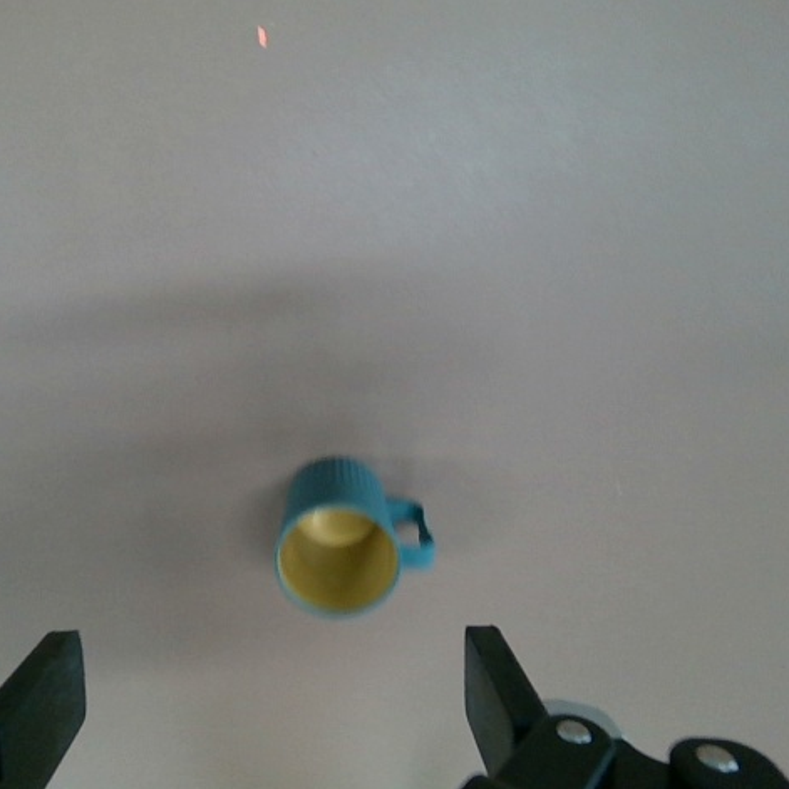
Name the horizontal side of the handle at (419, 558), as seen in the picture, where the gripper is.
left
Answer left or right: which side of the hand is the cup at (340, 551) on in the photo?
right
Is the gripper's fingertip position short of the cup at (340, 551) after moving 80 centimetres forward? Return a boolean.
false
